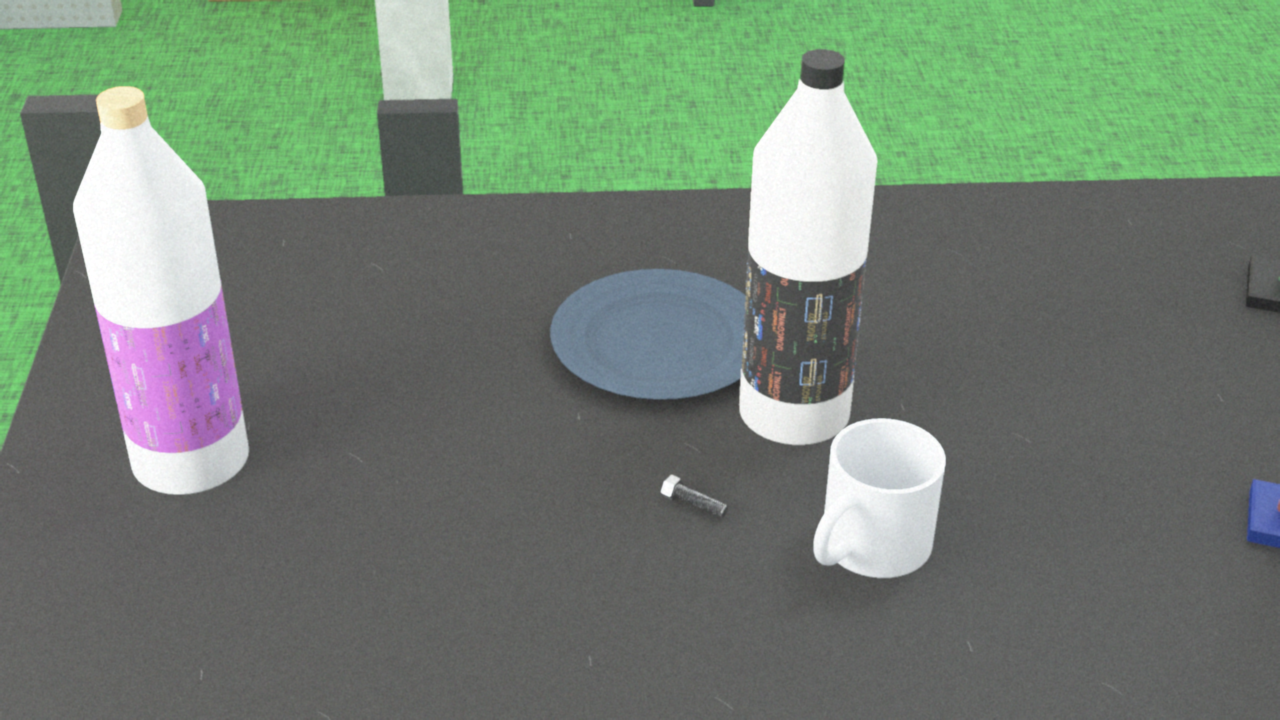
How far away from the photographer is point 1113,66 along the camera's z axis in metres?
3.55

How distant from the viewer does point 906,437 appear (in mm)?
1247

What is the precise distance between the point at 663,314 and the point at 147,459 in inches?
17.54

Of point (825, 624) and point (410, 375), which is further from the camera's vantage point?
point (410, 375)

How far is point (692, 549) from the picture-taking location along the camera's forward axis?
1.25 meters

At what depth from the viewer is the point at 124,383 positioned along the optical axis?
1242 millimetres

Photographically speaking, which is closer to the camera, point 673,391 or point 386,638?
point 386,638

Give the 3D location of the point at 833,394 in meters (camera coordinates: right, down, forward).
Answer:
(0.148, 0.026, 1.327)

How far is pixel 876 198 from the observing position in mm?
1634

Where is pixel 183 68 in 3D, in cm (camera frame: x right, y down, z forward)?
(-92.5, -59.1, 350.8)

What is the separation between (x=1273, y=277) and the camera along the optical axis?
1.51 metres

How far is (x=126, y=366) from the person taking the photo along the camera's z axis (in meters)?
1.23

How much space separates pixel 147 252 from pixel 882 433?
52.9 centimetres

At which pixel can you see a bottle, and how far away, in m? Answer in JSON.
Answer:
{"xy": [806, 260], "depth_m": 1.243}

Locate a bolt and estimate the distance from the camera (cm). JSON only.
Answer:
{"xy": [691, 496], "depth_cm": 128.3}

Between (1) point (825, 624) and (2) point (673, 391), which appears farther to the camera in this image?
(2) point (673, 391)

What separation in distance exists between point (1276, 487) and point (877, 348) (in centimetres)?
33.4

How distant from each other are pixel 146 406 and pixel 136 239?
5.73 inches

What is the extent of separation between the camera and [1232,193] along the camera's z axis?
1646 millimetres
